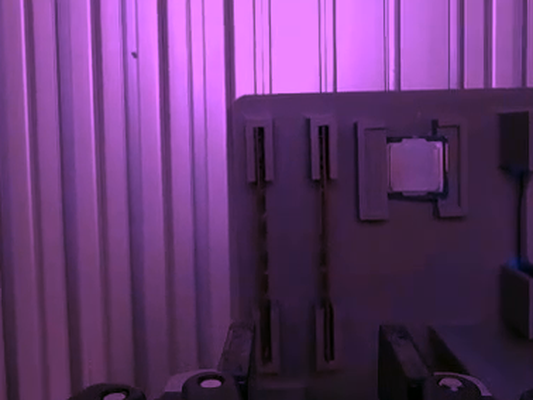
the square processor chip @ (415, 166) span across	32 mm
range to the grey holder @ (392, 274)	336 mm
